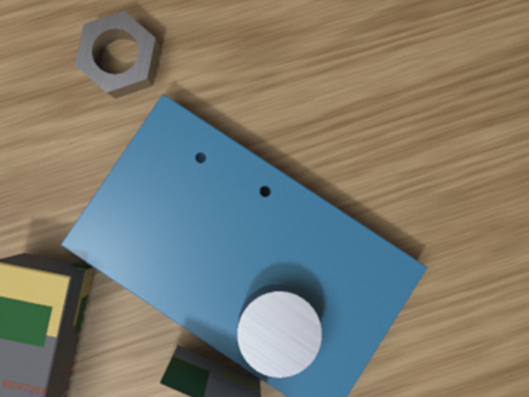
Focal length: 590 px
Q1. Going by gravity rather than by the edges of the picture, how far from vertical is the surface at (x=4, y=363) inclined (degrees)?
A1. 90°

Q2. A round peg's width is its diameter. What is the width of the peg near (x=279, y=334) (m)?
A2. 0.04 metres

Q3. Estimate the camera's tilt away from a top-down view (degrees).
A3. 2°

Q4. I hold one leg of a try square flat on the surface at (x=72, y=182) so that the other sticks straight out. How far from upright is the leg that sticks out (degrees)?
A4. 0°

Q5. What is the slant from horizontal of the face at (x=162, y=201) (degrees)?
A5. 0°

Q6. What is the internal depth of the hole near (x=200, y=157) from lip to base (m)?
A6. 0.01 metres

